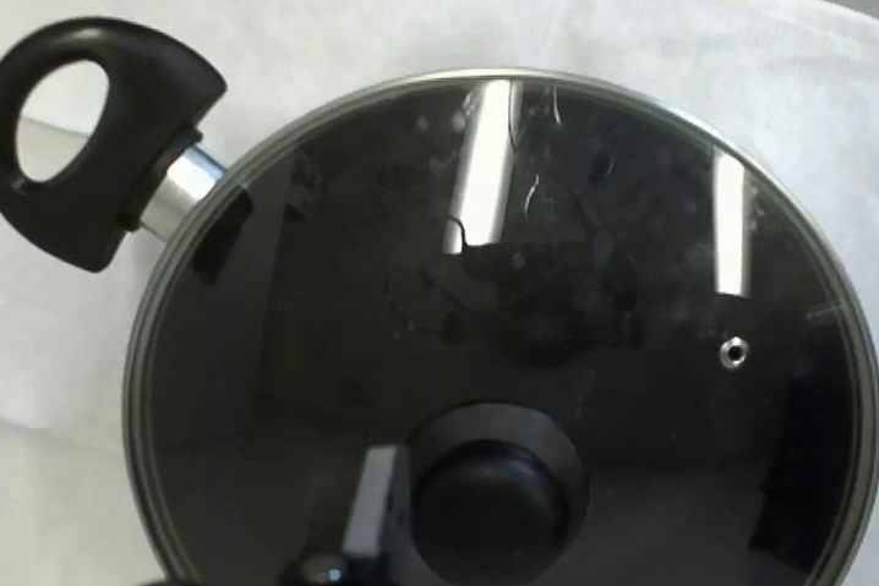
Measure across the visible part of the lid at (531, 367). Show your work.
Physical size ≈ 23.1 cm
Endpoints: (153, 284), (877, 444)
Size in pixels = √((877 - 153)² + (444 - 284)²) = 741 px
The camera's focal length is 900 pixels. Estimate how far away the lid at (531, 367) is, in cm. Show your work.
Distance from the camera = focal length · physical size / size in pixels = 900 · 23.1 / 741 = 28.1 cm
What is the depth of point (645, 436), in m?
0.268
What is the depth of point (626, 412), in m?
0.266
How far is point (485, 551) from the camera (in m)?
0.250
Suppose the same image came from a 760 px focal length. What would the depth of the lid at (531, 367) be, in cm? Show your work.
Distance from the camera = focal length · physical size / size in pixels = 760 · 23.1 / 741 = 23.7 cm
